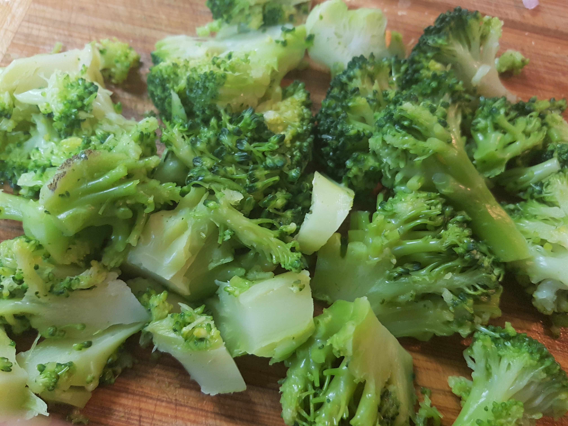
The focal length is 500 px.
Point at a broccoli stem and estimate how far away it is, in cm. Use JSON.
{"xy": [484, 215], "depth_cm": 13.8}
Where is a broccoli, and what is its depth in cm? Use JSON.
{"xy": [413, 268], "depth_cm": 13.5}
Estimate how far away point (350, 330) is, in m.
0.12
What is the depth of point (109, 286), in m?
0.13
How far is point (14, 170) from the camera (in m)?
0.14
